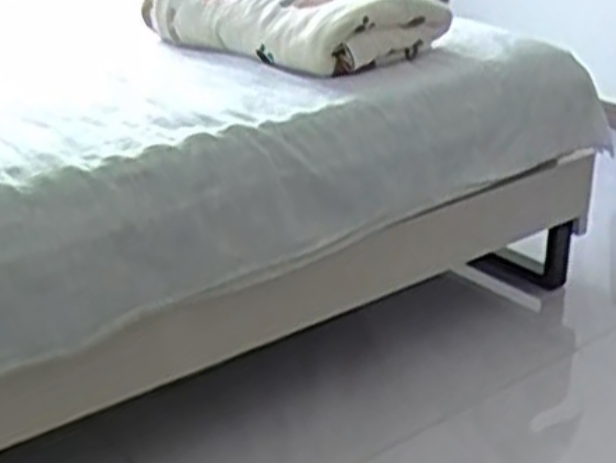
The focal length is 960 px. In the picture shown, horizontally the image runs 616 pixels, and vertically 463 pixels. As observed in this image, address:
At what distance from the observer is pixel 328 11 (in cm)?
166.1

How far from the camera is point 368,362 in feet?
5.393

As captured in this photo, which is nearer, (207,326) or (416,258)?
(207,326)

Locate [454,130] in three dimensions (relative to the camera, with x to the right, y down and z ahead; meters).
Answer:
(0.245, -0.168, 1.619)

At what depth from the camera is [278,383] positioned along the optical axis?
5.087 ft

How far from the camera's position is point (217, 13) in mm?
1760

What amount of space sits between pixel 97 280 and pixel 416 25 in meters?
0.815

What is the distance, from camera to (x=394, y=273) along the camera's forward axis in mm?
1685

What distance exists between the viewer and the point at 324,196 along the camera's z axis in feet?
4.889

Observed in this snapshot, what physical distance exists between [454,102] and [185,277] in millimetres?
576

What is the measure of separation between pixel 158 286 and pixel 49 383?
19.5 cm

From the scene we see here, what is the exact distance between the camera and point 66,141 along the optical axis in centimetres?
138.2

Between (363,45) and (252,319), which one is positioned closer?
(252,319)

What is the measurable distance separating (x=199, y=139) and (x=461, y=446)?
2.473 feet

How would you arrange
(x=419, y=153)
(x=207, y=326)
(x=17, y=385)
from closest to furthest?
1. (x=17, y=385)
2. (x=207, y=326)
3. (x=419, y=153)

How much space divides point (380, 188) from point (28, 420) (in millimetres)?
644

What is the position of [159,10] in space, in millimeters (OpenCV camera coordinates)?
(-283, -421, 1850)

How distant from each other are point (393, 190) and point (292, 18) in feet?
1.194

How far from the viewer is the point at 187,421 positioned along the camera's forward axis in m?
1.483

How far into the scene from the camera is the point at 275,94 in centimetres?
157.7

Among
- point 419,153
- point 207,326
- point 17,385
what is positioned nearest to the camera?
point 17,385

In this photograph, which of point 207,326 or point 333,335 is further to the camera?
point 333,335

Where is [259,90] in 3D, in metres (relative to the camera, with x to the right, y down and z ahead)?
(-0.081, -0.234, 1.605)
